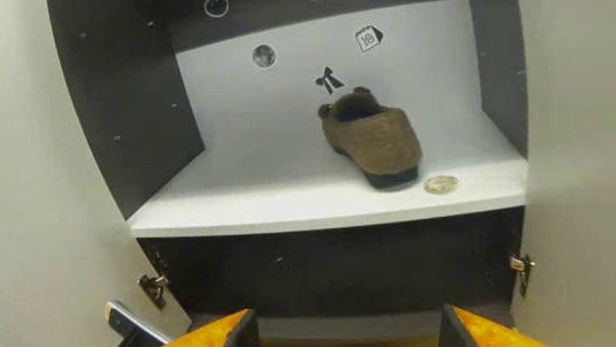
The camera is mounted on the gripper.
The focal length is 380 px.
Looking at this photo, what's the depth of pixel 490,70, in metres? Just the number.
0.441
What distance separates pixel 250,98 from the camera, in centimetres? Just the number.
61.5
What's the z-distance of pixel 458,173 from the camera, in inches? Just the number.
14.9
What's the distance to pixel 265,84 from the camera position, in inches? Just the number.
23.5
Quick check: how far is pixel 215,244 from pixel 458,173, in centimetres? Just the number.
44.1
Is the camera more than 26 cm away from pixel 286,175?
Yes.
